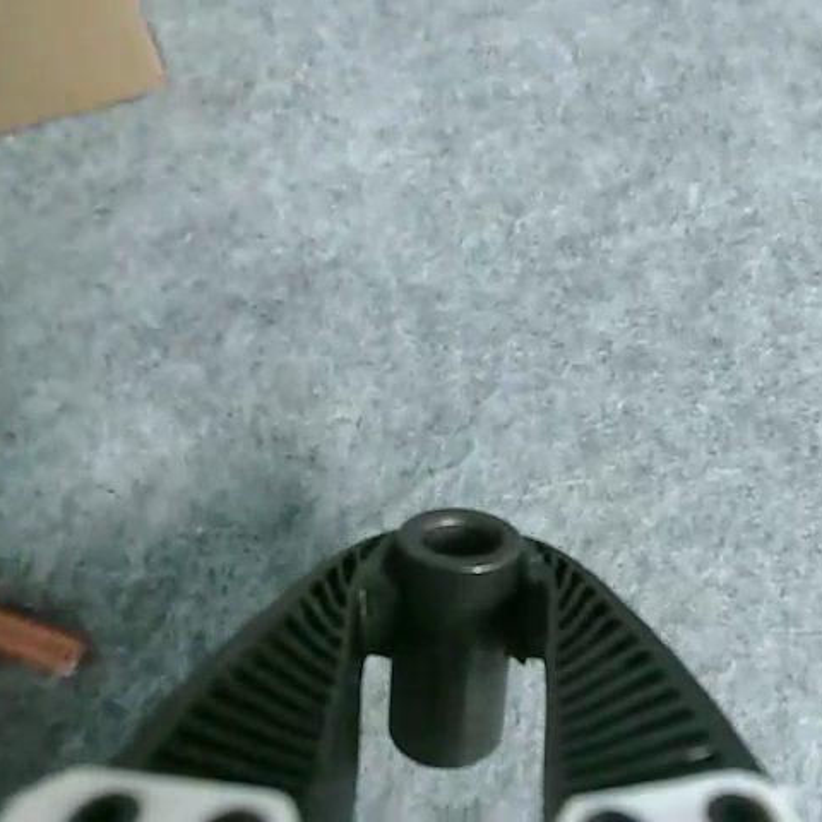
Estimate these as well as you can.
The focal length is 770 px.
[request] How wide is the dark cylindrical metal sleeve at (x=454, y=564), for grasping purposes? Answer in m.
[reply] approximately 0.016 meters
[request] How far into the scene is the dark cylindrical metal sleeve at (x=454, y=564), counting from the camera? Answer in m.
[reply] approximately 0.109 meters
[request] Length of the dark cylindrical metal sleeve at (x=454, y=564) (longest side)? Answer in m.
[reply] approximately 0.040 meters
